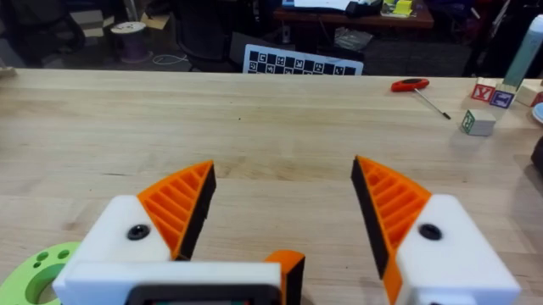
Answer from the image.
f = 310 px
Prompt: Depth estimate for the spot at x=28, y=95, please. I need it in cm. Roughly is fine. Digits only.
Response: 59

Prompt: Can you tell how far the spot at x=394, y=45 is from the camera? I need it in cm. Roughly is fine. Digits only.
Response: 295

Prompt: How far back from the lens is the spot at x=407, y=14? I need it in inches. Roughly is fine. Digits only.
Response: 50

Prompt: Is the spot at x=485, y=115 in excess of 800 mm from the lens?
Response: nope

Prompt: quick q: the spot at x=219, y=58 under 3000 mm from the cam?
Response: yep

